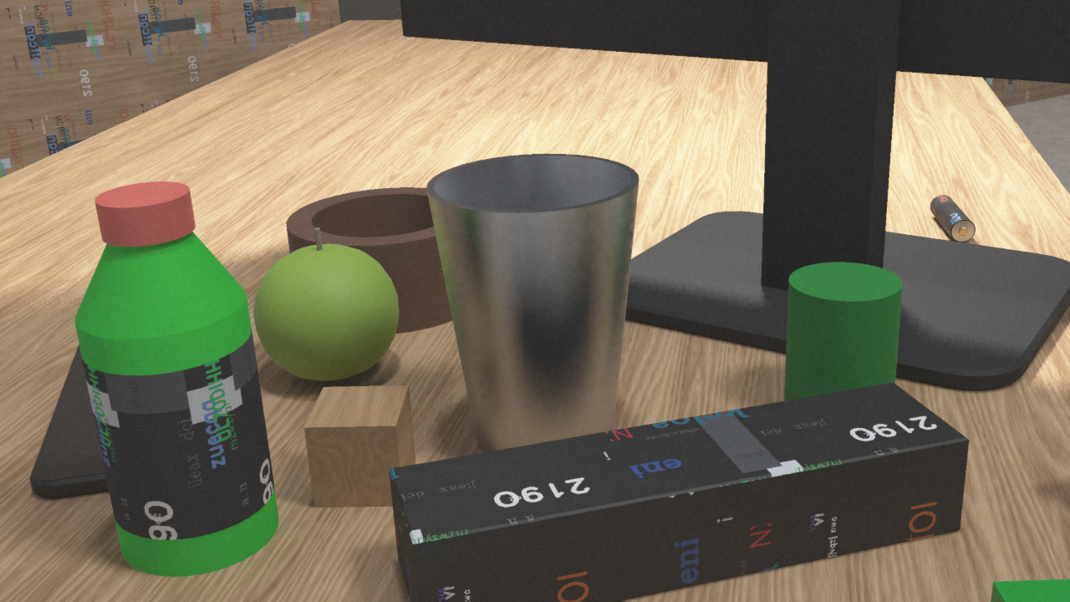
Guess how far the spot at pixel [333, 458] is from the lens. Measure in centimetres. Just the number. 43.8
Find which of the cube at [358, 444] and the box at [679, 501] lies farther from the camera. cube
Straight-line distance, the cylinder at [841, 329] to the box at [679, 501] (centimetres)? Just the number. 13.5
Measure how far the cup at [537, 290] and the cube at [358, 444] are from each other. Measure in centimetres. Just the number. 8.7
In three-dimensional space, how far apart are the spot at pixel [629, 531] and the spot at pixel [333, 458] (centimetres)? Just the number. 12.4
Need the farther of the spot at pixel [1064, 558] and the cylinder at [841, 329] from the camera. cylinder at [841, 329]
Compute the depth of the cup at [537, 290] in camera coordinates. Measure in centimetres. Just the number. 42.8
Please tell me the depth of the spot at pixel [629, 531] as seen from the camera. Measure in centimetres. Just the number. 37.5
